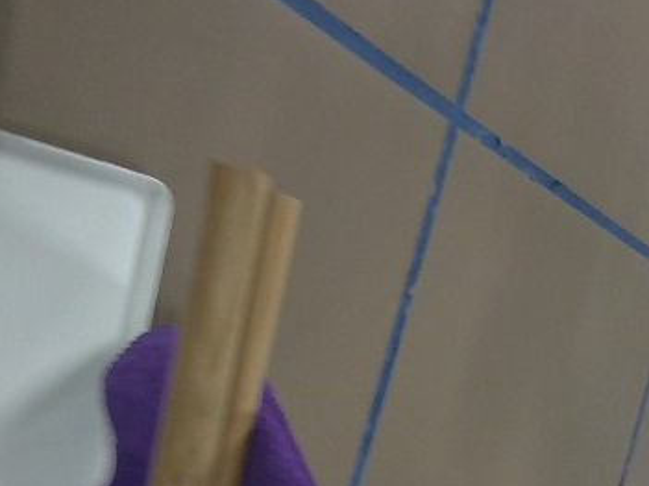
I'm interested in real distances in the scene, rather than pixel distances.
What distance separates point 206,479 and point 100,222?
0.151 meters

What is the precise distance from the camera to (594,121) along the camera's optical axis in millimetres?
624

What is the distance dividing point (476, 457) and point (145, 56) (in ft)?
1.190

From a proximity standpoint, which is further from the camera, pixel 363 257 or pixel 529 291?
pixel 529 291

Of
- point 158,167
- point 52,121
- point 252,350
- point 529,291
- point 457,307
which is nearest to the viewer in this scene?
point 252,350

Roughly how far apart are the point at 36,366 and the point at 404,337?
23.0cm

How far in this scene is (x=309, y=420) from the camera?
449 millimetres

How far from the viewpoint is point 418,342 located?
509 millimetres

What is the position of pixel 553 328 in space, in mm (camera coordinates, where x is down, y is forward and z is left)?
(63, 631, -170)

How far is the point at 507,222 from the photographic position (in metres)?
0.560

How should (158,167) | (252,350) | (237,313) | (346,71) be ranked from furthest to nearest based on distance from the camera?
1. (346,71)
2. (158,167)
3. (252,350)
4. (237,313)

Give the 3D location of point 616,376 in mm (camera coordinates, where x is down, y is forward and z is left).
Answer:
(114, 726, -252)

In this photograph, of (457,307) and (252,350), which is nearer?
(252,350)

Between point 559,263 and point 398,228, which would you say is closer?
point 398,228

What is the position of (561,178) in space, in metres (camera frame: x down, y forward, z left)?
(-0.045, 0.601, -0.165)

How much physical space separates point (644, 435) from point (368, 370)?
0.435 m

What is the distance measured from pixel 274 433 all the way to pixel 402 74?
268 mm

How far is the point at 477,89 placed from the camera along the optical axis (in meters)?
0.513

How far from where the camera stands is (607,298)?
68.8 cm

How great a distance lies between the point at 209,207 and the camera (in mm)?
216

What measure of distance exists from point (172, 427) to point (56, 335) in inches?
5.20

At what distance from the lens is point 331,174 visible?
1.424ft

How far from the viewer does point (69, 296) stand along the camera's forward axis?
334 millimetres
